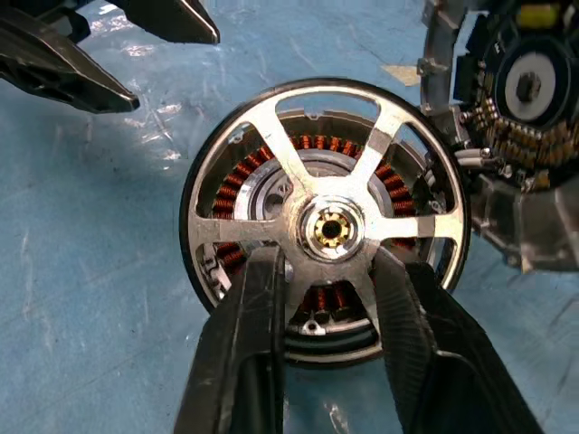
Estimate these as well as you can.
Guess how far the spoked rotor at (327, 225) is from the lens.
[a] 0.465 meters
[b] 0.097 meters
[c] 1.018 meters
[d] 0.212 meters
b
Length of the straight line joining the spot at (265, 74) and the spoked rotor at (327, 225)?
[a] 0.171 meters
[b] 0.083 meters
a
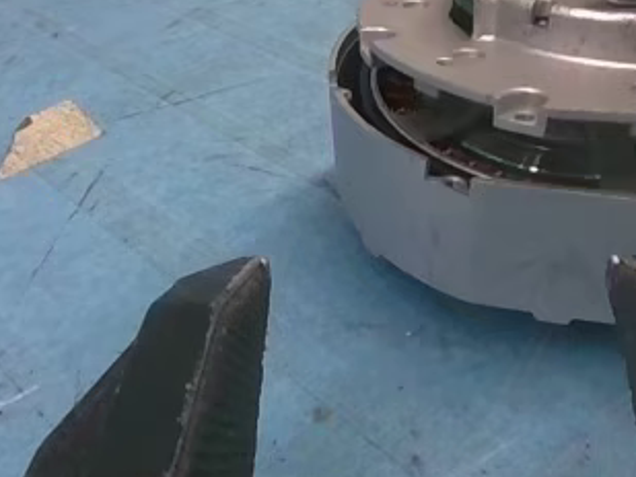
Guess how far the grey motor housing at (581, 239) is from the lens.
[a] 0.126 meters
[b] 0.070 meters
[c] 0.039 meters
a
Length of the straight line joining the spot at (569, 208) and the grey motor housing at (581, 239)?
0.006 meters.
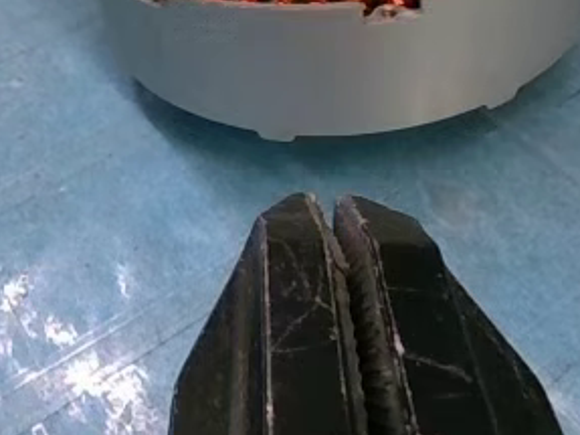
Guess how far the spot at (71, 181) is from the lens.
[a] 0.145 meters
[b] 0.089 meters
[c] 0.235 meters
a
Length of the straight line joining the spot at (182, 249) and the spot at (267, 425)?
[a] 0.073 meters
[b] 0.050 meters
a
